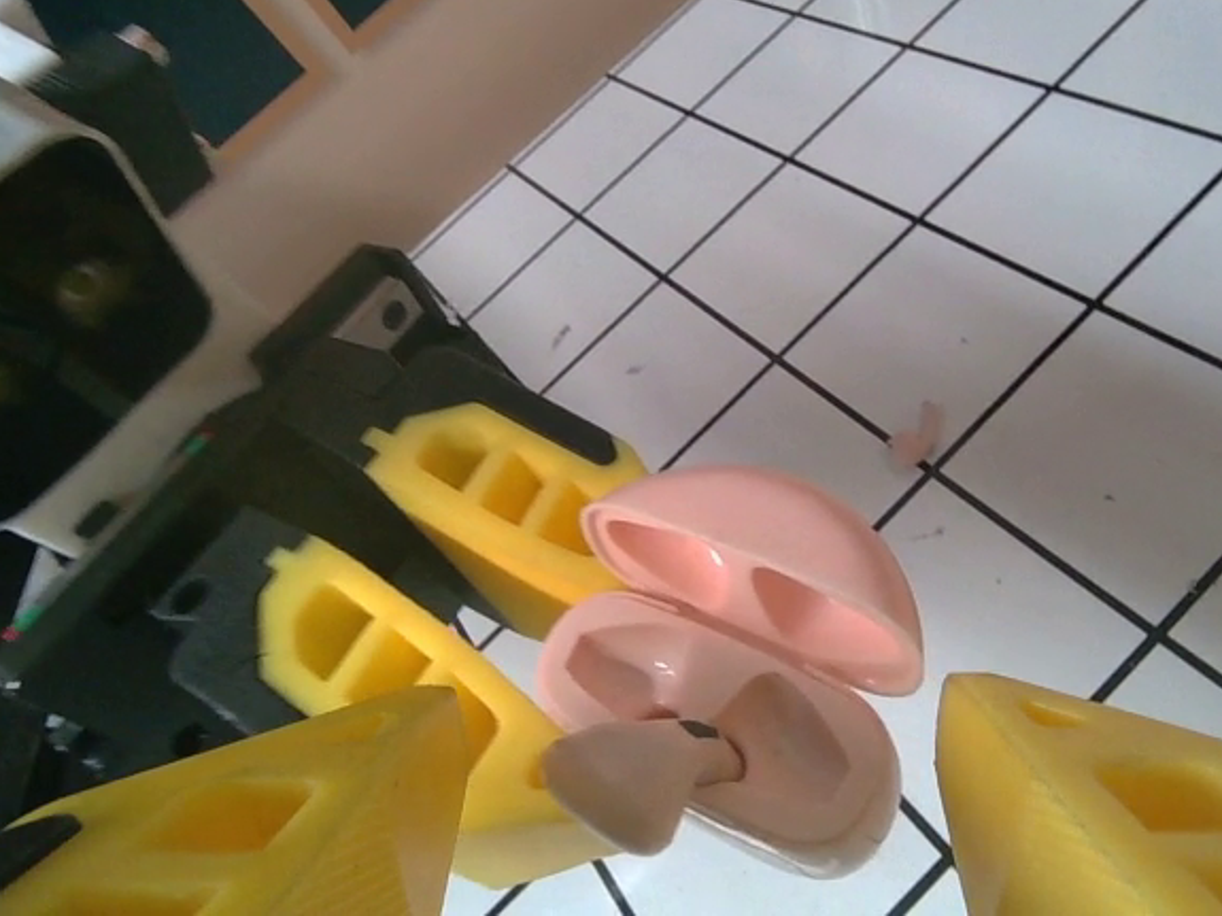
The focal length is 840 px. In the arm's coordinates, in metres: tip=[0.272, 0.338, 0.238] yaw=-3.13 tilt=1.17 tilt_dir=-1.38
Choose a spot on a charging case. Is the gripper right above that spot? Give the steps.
Charging case: at (766, 608)
Where the gripper would land: (735, 754)
Error right in the image ~ 0.006 m
Error up in the image ~ 0.016 m
Image right, in the arm's axes = (cos(yaw), sin(yaw)) = (cos(-3.13), sin(-3.13)) = (-1.000, -0.012)
Image up, in the arm's axes = (-sin(yaw), cos(yaw)) = (0.012, -1.000)
Move = error right * image right + error up * image up = 0.006 * (-1.000, -0.012) + 0.016 * (0.012, -1.000) = (-0.006, -0.016) m
Target = tip + move = (0.272, 0.338) + (-0.006, -0.016) = (0.266, 0.322) m
Distance to move = sqrt((-0.006)**2 + (-0.016)**2) = 0.017 m
Lined up (within 0.02 m)? 0.017 < 0.02, so yes
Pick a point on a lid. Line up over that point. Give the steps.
Lid: at (755, 549)
Where the gripper would land: (735, 754)
Error right in the image ~ 0.009 m
Error up in the image ~ 0.019 m
Image right, in the arm's axes = (cos(yaw), sin(yaw)) = (cos(-3.13), sin(-3.13)) = (-1.000, -0.012)
Image up, in the arm's axes = (-sin(yaw), cos(yaw)) = (0.012, -1.000)
Move = error right * image right + error up * image up = 0.009 * (-1.000, -0.012) + 0.019 * (0.012, -1.000) = (-0.009, -0.019) m
Target = tip + move = (0.272, 0.338) + (-0.009, -0.019) = (0.263, 0.319) m
Distance to move = sqrt((-0.009)**2 + (-0.019)**2) = 0.021 m
Lined up before the move (within 0.02 m)? 0.021 >= 0.02, so no
